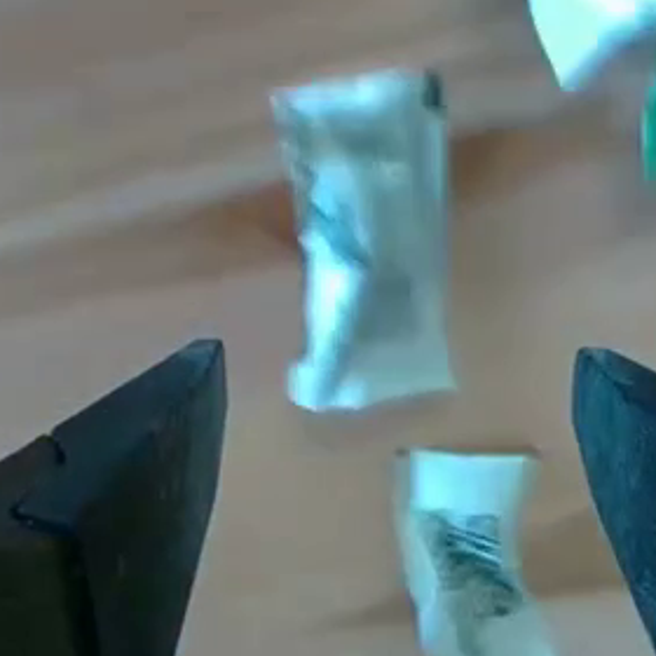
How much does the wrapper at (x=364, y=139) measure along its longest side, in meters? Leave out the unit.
0.063
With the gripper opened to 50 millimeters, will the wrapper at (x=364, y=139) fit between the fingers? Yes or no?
Yes
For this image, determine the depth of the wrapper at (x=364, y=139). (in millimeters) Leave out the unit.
131
